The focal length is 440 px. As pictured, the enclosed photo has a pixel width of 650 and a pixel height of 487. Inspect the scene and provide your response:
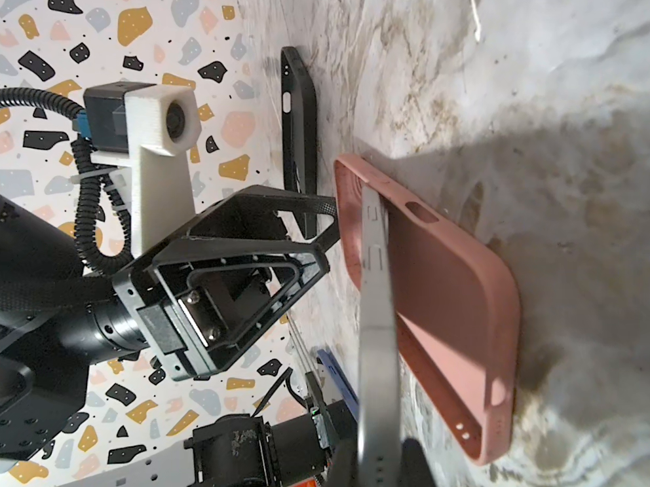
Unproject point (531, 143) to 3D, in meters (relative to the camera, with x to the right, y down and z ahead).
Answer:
(0.052, -0.024, 0.104)

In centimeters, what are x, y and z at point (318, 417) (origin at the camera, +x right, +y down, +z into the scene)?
(-0.3, 18.6, 52.8)

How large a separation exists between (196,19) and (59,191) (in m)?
0.329

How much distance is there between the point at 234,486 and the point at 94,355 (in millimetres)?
241

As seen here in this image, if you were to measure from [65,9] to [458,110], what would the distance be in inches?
29.51

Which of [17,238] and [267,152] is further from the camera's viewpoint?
[267,152]

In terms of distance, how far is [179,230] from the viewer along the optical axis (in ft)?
0.876

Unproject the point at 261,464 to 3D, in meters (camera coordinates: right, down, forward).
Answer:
(-0.063, 0.219, 0.500)

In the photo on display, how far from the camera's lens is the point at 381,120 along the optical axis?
19.9cm

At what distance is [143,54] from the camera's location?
0.718m

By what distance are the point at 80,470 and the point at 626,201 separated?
945 millimetres

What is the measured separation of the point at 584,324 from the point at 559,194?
0.098 feet

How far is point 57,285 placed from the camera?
0.274 metres

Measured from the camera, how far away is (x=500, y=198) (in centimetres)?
12.2

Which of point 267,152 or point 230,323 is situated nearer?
point 230,323

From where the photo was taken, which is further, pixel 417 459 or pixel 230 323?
pixel 230 323

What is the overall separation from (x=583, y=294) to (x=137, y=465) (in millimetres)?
499

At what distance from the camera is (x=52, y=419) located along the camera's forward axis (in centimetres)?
31.4

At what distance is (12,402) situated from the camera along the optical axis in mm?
297

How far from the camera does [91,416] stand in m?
0.808

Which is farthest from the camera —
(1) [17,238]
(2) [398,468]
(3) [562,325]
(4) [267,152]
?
(4) [267,152]

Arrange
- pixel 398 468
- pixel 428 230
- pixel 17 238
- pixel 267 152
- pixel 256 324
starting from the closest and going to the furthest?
pixel 398 468
pixel 428 230
pixel 256 324
pixel 17 238
pixel 267 152

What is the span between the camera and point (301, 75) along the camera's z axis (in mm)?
316
